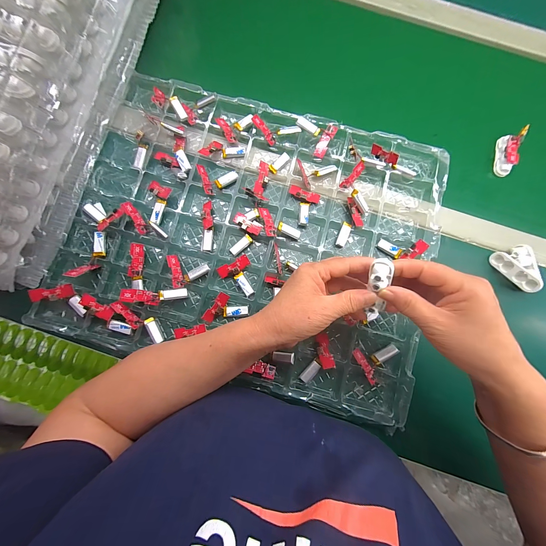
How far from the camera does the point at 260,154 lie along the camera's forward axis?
14.10 inches

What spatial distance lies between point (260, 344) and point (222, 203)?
0.690ft

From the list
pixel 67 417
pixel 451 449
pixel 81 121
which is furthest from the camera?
pixel 81 121

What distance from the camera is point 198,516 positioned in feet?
0.53

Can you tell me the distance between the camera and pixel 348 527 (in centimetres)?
17.8

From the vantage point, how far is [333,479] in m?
0.20

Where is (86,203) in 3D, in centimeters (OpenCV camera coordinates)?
(-25.1, -9.4, 32.9)

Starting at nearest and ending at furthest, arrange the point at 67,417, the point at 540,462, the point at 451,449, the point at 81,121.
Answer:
1. the point at 540,462
2. the point at 67,417
3. the point at 451,449
4. the point at 81,121

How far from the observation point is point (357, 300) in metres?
0.23

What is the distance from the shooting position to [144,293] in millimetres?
305

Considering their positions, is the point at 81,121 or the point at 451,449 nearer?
the point at 451,449

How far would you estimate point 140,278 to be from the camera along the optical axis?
32.2 centimetres

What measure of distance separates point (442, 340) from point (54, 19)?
0.51 m

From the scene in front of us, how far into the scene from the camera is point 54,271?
0.31 meters

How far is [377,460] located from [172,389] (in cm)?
21.1

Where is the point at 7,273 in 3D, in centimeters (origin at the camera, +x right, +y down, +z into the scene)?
(-31.3, 0.1, 28.8)

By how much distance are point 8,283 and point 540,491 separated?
58.0cm

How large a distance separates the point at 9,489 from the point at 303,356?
272 mm

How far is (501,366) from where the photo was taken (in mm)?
188

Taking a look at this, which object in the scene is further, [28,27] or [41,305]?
[41,305]

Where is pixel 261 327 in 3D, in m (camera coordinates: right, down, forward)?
(-0.011, 0.051, 0.230)

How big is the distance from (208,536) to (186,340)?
15.5cm

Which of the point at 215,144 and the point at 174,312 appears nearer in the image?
the point at 174,312
